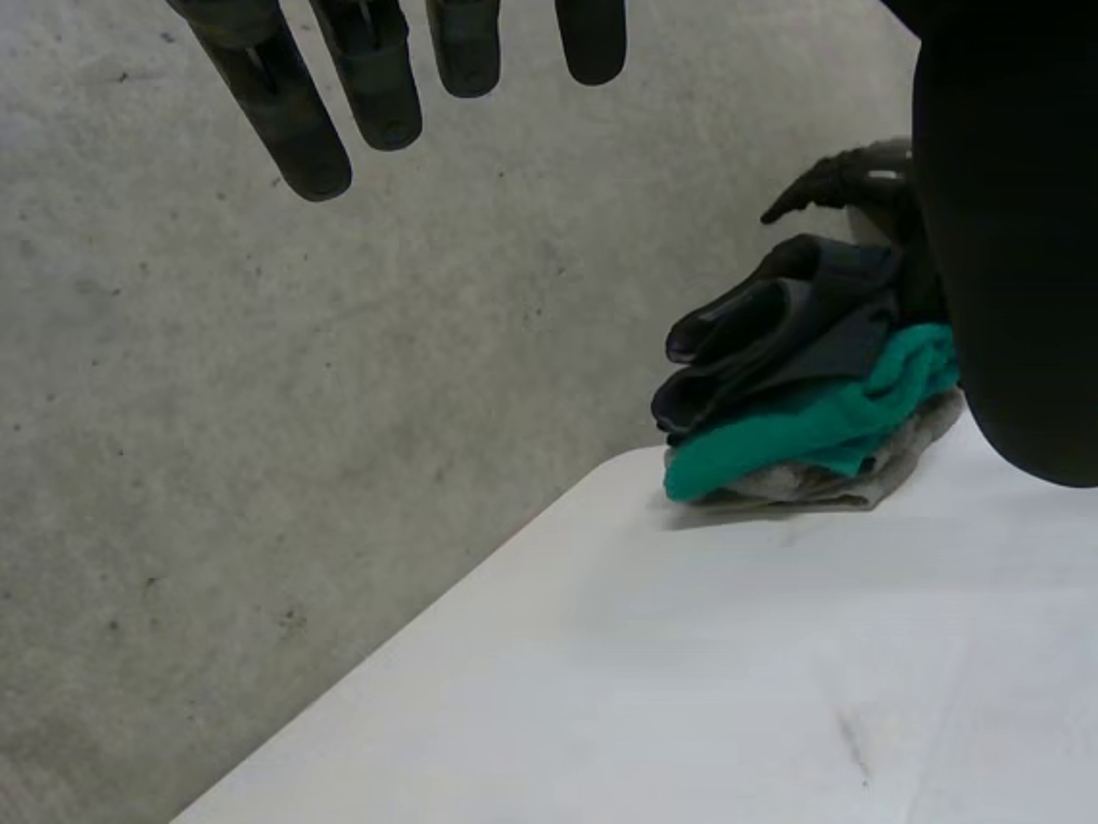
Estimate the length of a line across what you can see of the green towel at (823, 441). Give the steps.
Actual size ≈ 6.5 cm
Edge pixels: (799, 393), (839, 474)
Apparent size = sqrt((839 - 799)^2 + (474 - 393)^2) = 90 px
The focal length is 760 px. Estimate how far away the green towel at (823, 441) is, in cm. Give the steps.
Distance from the camera = focal length * actual size / apparent size = 760 * 6.5 / 90 = 54.9 cm
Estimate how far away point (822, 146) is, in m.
1.633
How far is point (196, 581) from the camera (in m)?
0.621
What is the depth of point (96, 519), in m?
0.580
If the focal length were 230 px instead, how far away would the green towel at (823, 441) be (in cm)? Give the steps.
Distance from the camera = focal length * actual size / apparent size = 230 * 6.5 / 90 = 16.6 cm
